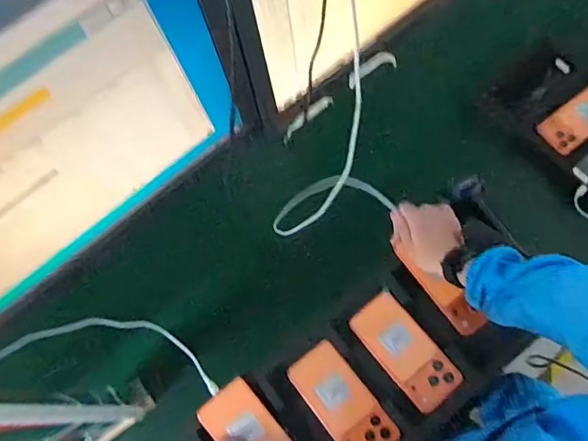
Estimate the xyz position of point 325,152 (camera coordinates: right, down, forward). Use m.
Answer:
(0.046, -0.098, 0.682)

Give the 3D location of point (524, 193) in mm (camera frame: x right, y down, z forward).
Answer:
(405, -48, 812)

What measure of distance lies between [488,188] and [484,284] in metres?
0.319

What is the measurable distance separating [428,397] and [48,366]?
522mm

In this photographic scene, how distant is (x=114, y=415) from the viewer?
0.730 meters

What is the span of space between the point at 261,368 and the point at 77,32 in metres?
0.522

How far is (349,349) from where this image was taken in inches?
26.49

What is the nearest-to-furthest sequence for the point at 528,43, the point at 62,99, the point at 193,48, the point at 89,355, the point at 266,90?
1. the point at 62,99
2. the point at 193,48
3. the point at 266,90
4. the point at 89,355
5. the point at 528,43

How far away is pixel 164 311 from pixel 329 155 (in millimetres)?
327

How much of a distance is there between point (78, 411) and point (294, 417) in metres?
0.287

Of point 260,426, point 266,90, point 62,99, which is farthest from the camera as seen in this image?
point 260,426

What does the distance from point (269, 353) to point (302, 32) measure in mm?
458

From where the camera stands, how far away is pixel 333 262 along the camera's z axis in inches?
27.64

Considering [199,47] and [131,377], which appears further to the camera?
[131,377]

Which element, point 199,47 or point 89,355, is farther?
point 89,355

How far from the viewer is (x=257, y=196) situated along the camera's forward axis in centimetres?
70.0

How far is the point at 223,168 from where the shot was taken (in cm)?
69.8

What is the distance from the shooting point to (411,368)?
2.129 feet

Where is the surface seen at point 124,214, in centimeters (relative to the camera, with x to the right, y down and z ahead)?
(-14.8, -0.5, 42.7)

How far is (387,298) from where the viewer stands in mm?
683

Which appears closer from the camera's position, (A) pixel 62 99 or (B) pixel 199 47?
(A) pixel 62 99

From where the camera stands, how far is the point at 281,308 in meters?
0.695

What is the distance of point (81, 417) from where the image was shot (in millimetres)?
659
